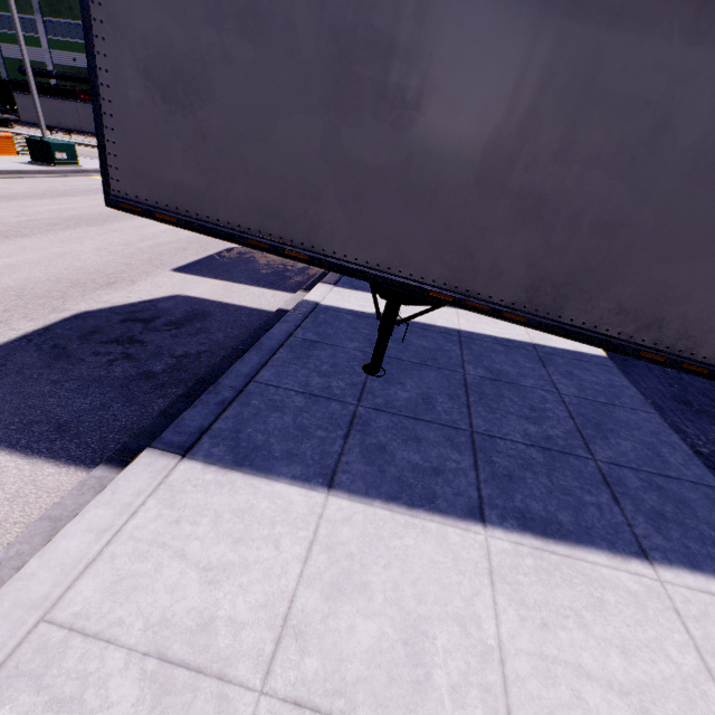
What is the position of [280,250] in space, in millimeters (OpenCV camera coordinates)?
(-827, -1153, 3863)

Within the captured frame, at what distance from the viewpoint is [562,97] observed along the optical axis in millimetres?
2852

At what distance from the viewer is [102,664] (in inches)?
70.8

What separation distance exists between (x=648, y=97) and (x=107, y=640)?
5.06 m

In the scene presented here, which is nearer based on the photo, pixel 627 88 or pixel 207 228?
pixel 627 88

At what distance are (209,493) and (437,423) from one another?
2.30m

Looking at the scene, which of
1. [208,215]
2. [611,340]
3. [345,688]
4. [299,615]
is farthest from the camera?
[208,215]

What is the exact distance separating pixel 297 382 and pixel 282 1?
344cm

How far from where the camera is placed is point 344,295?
22.8ft

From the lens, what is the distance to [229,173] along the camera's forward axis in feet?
11.9

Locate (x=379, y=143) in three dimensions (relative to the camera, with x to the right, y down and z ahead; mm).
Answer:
(198, -1943, 3246)

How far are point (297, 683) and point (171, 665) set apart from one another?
653mm

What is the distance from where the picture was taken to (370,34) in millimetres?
2904

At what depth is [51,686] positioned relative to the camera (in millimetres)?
1706

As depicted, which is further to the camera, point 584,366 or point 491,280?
point 584,366

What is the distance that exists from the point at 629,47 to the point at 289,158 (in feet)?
9.21

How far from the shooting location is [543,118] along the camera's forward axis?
2.94m

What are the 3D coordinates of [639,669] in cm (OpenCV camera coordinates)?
(165, 182, 209)

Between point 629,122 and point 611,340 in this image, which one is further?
point 611,340

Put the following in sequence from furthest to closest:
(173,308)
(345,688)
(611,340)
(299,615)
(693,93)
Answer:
(173,308), (611,340), (693,93), (299,615), (345,688)

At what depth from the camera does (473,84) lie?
9.59ft

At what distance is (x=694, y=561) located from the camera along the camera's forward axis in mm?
2773

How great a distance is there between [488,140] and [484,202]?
1.63 feet
